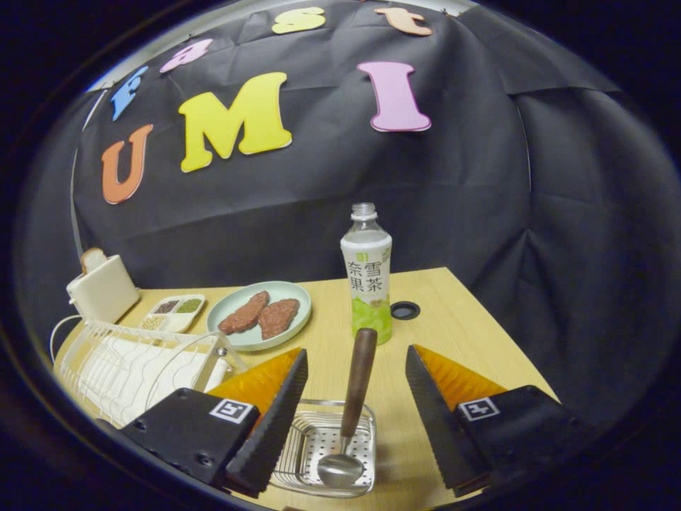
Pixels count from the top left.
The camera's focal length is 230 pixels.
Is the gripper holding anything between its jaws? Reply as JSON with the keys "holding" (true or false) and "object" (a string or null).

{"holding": false, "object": null}

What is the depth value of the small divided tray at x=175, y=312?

roughly 39.9 cm

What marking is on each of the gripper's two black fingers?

A black-and-white square tag

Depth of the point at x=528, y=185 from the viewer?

roughly 49.9 cm

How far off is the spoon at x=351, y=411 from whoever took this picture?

roughly 10.8 cm

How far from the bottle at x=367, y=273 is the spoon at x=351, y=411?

roughly 16.9 cm

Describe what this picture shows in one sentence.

An open gripper faces a wooden table set with a bottle, a plate of brown meat-like pieces, a sectioned dish, a toaster, a wire rack and a metal basket with a spoon, in front of a black cloth decorated with colourful letters.

